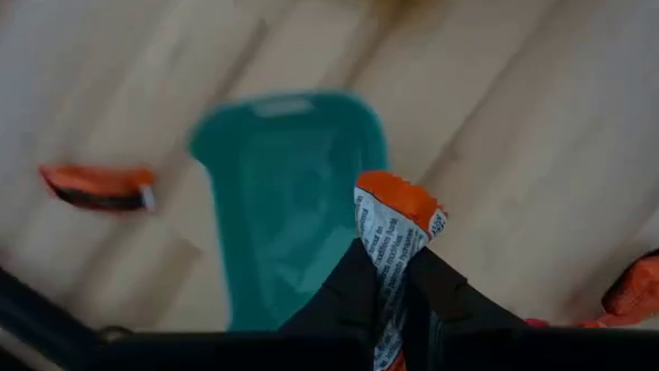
Query: The small orange candy located at (394, 217) is how far from the camera? Give it in millimetres. Number only.
Result: 85
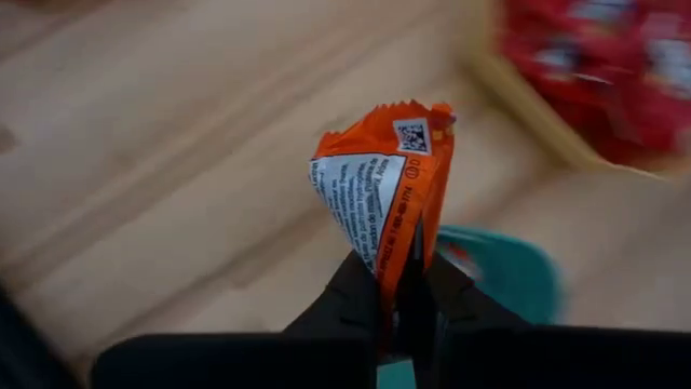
Query: The orange candy located at (377, 185) is how far from the camera? Give it in millimetres. Number only.
Result: 76
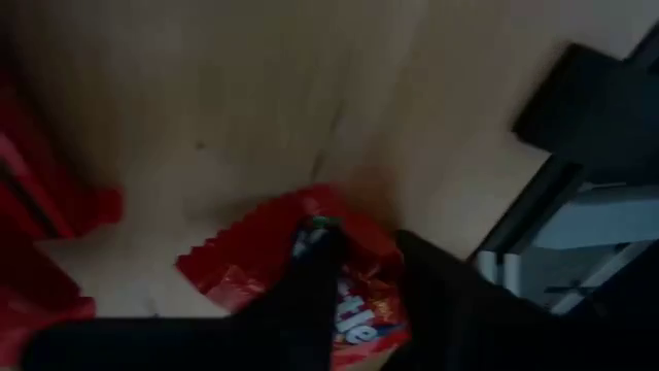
Query: The red candy located at (257, 258) is how far from the camera? Give it in millimetres. Number only.
Result: 84
